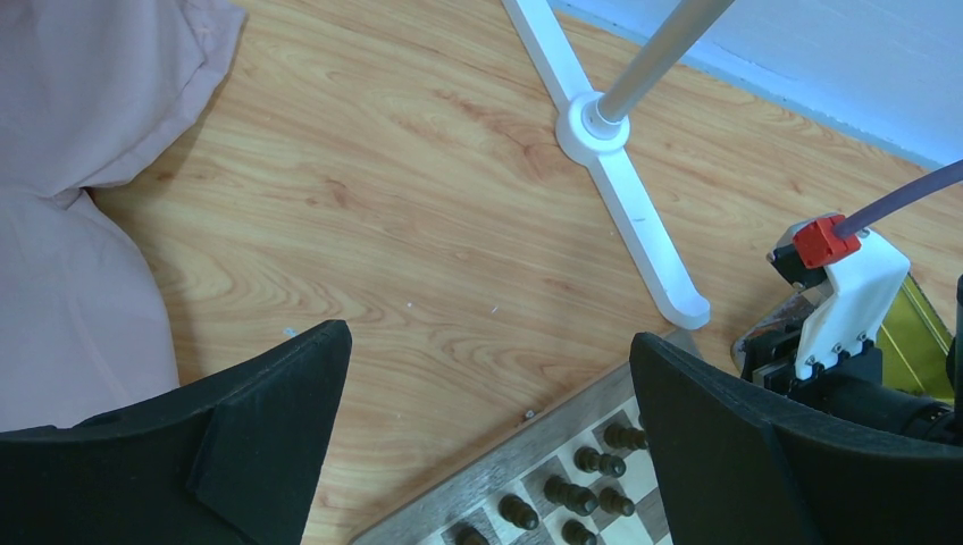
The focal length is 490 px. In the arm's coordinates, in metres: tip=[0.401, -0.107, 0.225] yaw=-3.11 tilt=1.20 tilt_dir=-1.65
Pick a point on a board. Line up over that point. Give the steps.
Board: pixel (450, 508)
Spot straight below the gripper: (404, 389)
Gap right in the picture ≈ 0.031 m
Gap up in the picture ≈ -0.074 m
Picture right, in the arm's axes = (cos(yaw), sin(yaw)) = (cos(-3.11), sin(-3.11)) = (-1.000, -0.032)
Picture up, in the arm's axes = (-sin(yaw), cos(yaw)) = (0.032, -1.000)
Move = gap right · picture right + gap up · picture up = 0.031 · (-1.000, -0.032) + (-0.074) · (0.032, -1.000) = (-0.033, 0.073) m
New position = tip + move = (0.401, -0.107) + (-0.033, 0.073) = (0.368, -0.034) m
Distance to move = √((-0.033)² + 0.073²) = 0.080 m
Lined up already (within 0.02 m)? 0.080 ≥ 0.02, so no
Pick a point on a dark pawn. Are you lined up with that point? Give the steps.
Dark pawn: pixel (593, 462)
Spot straight below the gripper: (404, 389)
Gap right in the picture ≈ 0.121 m
Gap up in the picture ≈ -0.045 m
Picture right, in the arm's axes = (cos(yaw), sin(yaw)) = (cos(-3.11), sin(-3.11)) = (-1.000, -0.032)
Picture up, in the arm's axes = (-sin(yaw), cos(yaw)) = (0.032, -1.000)
Move = gap right · picture right + gap up · picture up = 0.121 · (-1.000, -0.032) + (-0.045) · (0.032, -1.000) = (-0.122, 0.041) m
New position = tip + move = (0.401, -0.107) + (-0.122, 0.041) = (0.279, -0.066) m
Distance to move = √((-0.122)² + 0.041²) = 0.129 m
Lined up (within 0.02 m)? 0.129 ≥ 0.02, so no
